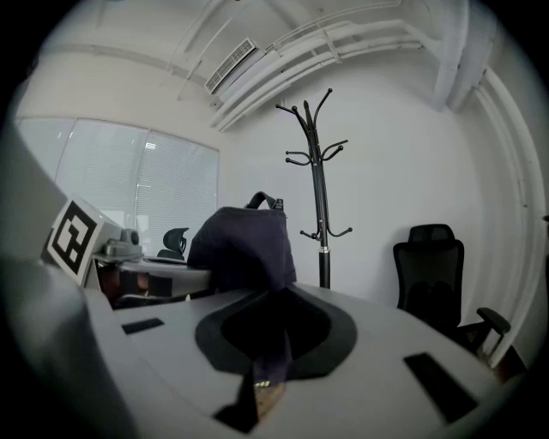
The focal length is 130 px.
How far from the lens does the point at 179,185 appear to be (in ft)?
4.776

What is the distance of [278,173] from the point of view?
1455 millimetres

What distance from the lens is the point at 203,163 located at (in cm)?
169.2

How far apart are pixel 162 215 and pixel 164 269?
1779 millimetres

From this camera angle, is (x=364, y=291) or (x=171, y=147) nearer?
(x=364, y=291)

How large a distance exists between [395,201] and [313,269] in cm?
92.9

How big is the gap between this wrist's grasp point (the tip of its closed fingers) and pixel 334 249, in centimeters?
113.0

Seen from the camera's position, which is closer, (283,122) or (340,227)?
(340,227)

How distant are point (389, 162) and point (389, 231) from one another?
0.554 meters

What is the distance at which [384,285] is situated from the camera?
2.619 feet

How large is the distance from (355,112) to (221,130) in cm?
197.5

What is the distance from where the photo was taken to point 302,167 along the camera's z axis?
4.208ft

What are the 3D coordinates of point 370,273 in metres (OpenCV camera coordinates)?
(0.768, 0.459, 0.882)

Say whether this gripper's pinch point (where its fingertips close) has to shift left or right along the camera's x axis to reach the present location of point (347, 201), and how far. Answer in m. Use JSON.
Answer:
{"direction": "right", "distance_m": 0.614}

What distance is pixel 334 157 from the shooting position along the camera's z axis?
1077mm

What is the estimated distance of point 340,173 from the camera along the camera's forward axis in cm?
105.6

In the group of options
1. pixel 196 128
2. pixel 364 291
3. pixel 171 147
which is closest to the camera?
pixel 364 291

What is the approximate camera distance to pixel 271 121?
5.143 ft

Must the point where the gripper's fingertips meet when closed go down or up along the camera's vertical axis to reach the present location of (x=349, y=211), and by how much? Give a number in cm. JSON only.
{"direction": "up", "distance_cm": 11.1}

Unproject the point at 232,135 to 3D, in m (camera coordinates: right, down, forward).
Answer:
(-0.778, -1.484, 2.016)

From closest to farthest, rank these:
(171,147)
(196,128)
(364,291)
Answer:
1. (364,291)
2. (171,147)
3. (196,128)

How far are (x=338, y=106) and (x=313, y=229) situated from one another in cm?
130.4

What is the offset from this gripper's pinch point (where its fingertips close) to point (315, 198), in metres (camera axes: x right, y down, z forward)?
(0.172, -0.137, 0.432)

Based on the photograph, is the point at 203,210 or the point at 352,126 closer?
the point at 352,126

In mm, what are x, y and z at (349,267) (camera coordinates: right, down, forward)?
(627, 422, 992)

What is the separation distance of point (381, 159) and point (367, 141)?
0.669 ft

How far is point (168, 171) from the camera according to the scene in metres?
1.348
